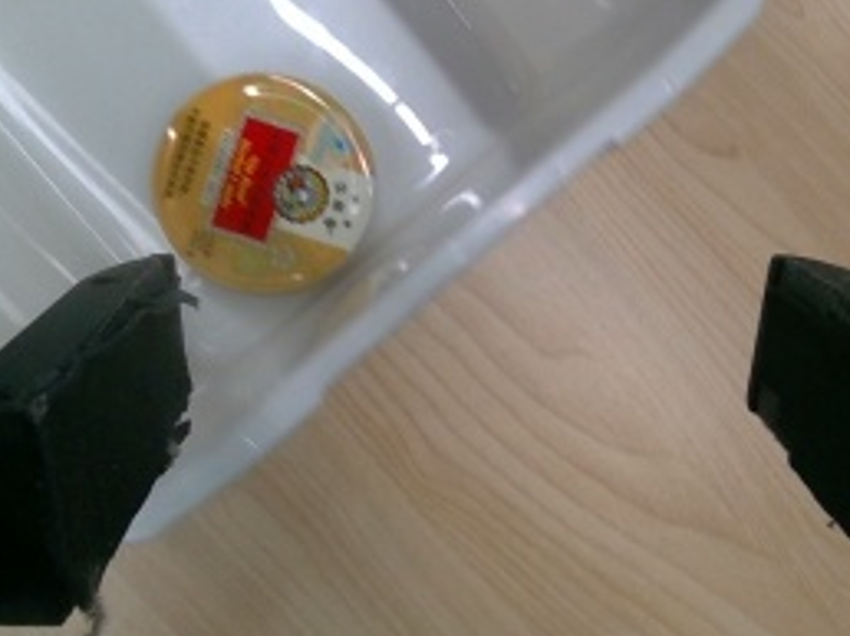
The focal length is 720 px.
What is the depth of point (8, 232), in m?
0.240
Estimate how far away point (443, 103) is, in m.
0.258
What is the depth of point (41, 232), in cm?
24.1
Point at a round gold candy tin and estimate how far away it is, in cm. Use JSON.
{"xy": [265, 163], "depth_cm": 23.6}
